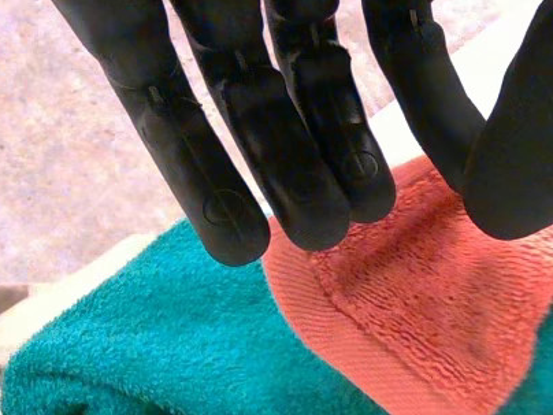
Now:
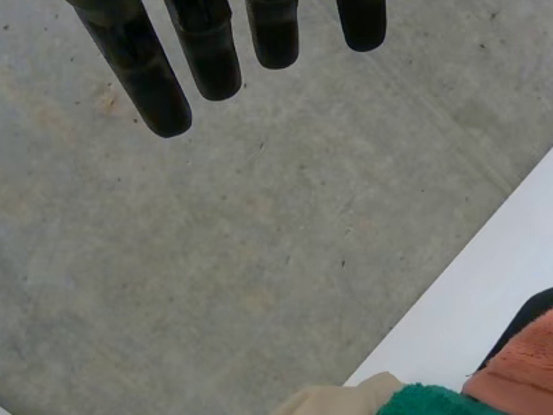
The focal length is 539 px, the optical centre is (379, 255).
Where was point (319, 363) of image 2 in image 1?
hidden
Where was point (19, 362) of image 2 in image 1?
out of view
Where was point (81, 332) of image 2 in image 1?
out of view
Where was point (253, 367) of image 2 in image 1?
[88, 234]
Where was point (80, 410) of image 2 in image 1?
out of view
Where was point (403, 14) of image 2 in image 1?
out of view
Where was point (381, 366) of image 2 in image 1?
hidden
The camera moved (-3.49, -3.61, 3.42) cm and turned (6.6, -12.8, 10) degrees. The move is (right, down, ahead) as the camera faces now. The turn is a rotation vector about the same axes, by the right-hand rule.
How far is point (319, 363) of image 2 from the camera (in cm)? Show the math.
In image 1: hidden, so can't triangulate
Estimated depth ≈ 65.3 cm
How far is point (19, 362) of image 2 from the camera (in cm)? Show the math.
In image 1: out of view, so can't triangulate
Estimated depth ≈ 57.6 cm
